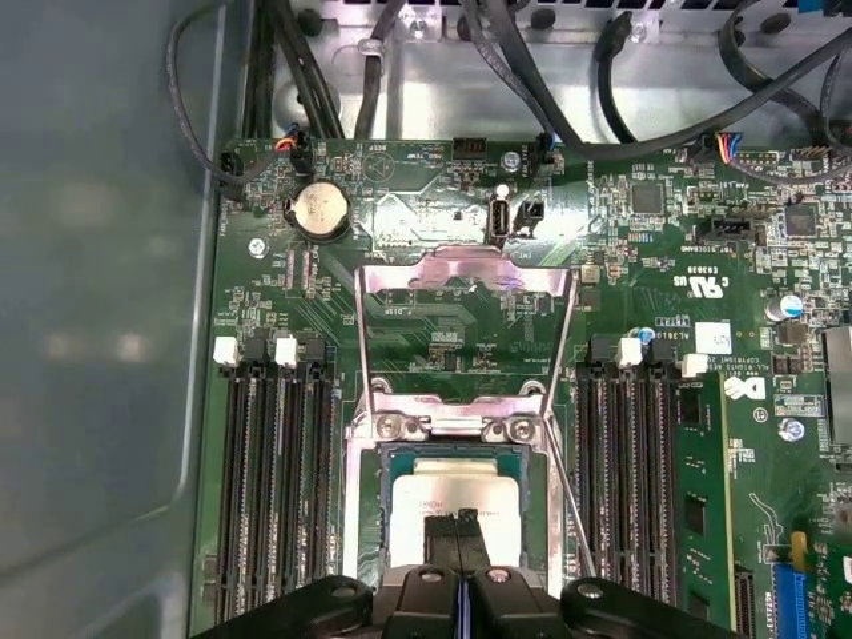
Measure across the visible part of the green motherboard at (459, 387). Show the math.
True size ≈ 22.6 cm
Edges: (207, 385), (841, 391)
Size in the image = √((841 − 207)² + (391 − 385)²) = 634 px
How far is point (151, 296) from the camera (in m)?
0.159
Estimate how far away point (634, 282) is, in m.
0.195
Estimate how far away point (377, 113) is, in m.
0.222
